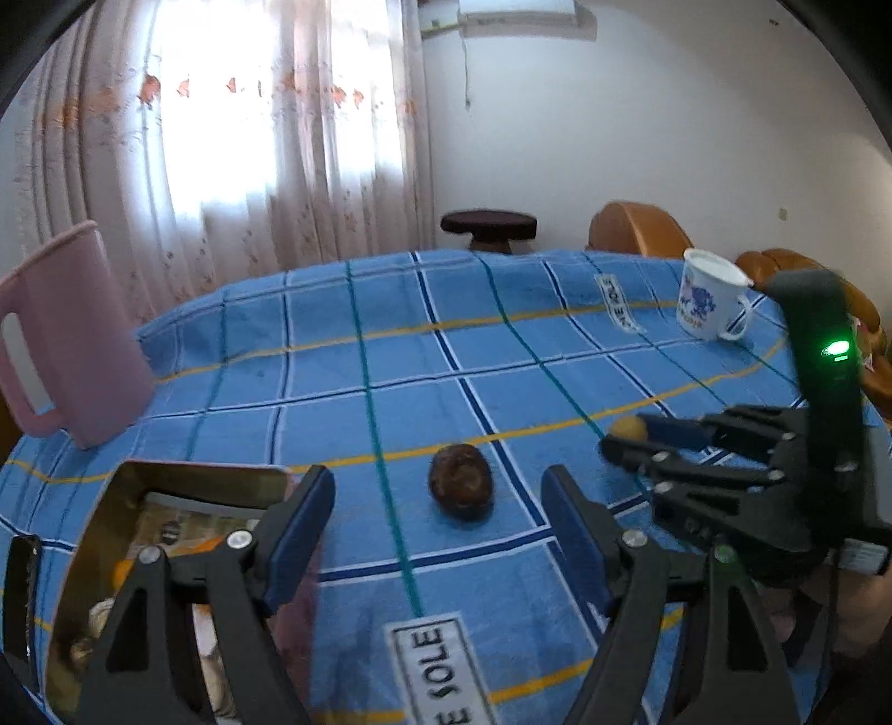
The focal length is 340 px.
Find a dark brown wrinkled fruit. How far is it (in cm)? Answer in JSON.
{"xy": [460, 488], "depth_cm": 17.0}
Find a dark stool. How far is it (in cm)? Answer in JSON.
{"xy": [488, 226], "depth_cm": 182.4}
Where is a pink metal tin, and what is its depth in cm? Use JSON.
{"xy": [166, 473], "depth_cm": 16.1}
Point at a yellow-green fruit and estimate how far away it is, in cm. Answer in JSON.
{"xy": [629, 428], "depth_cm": 17.8}
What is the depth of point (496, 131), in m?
1.899
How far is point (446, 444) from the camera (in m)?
0.228
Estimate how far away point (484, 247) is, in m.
1.960
